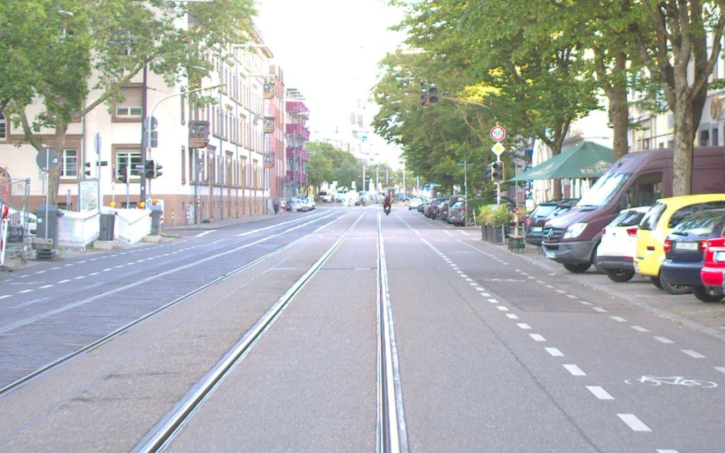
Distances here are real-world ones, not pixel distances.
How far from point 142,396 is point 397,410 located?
2.17 metres

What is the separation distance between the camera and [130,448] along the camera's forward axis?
11.6m

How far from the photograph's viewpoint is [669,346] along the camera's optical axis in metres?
20.4

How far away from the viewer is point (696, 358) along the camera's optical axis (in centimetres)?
1880

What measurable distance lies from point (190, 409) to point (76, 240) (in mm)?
39758

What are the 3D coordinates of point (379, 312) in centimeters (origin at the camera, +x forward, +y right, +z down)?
(2552, 23, 115)

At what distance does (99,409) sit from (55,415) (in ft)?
1.43

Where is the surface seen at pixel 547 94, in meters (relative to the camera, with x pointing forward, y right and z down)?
(58.47, 5.70, -4.03)

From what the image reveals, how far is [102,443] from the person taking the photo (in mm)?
11944

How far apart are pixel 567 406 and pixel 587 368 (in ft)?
10.3

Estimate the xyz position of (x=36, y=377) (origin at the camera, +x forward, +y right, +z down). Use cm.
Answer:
(1662, -283, 131)

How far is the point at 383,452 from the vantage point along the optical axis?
37.2 feet

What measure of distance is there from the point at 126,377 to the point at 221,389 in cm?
153

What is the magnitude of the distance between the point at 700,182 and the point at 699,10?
3.37 metres

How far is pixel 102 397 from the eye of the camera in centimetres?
1480

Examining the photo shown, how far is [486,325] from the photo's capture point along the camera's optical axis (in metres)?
23.3

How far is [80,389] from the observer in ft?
50.7

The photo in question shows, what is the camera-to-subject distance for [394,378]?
16.4 meters
